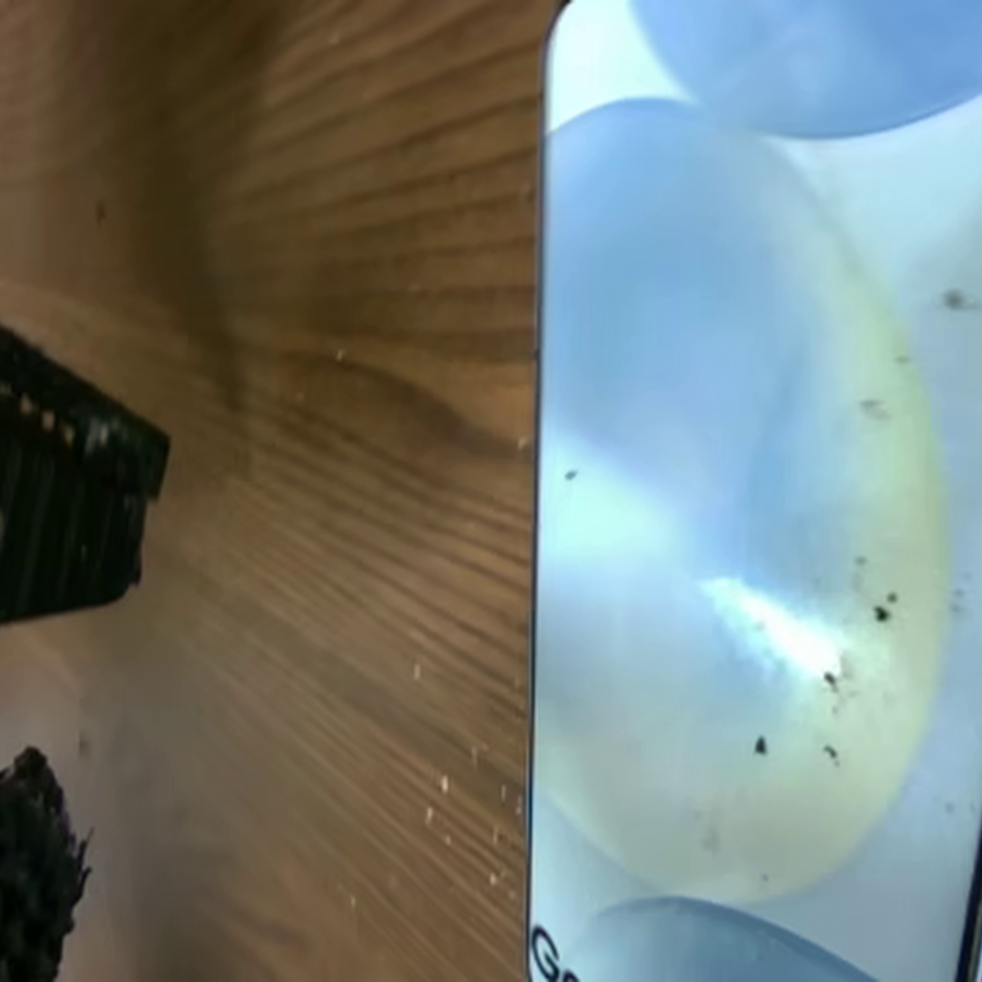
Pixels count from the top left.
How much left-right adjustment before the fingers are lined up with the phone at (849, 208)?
3.2 centimetres right.
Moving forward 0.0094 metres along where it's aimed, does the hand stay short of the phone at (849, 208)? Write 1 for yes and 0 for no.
1
